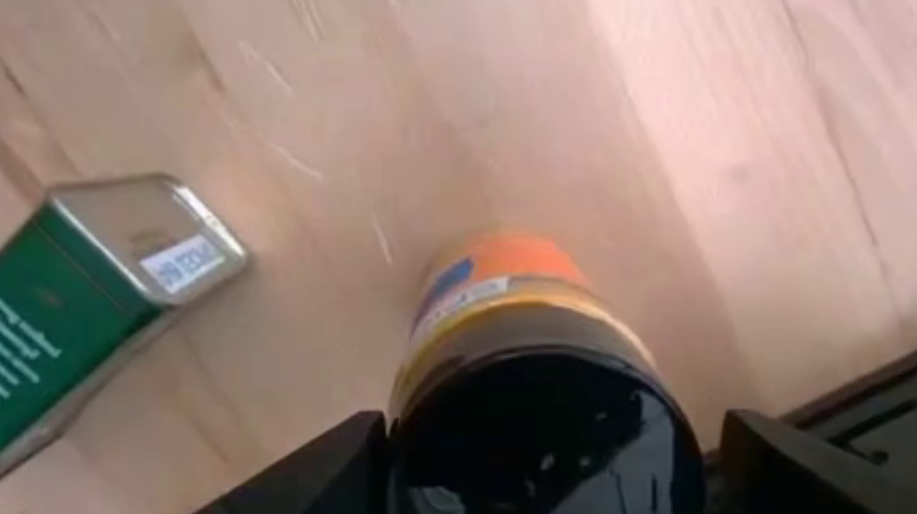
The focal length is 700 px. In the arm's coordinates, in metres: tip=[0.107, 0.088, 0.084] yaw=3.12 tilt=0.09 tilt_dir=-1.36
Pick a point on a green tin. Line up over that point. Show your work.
Green tin: pixel (125, 249)
Spot straight below the gripper: (566, 444)
Error right in the picture ≈ -0.089 m
Error up in the picture ≈ 0.024 m
Picture right, in the arm's axes = (cos(yaw), sin(yaw)) = (cos(3.12), sin(3.12)) = (-1.000, 0.022)
Picture up, in the arm's axes = (-sin(yaw), cos(yaw)) = (-0.022, -1.000)
Move = error right * picture right + error up * picture up = -0.089 * (-1.000, 0.022) + 0.024 * (-0.022, -1.000) = (0.088, -0.026) m
New position = tip + move = (0.107, 0.088) + (0.088, -0.026) = (0.195, 0.062) m
Distance to move = sqrt(0.088^2 + (-0.026)^2) = 0.092 m
Lined up before moving (within 0.02 m)? 0.092 >= 0.02, so no
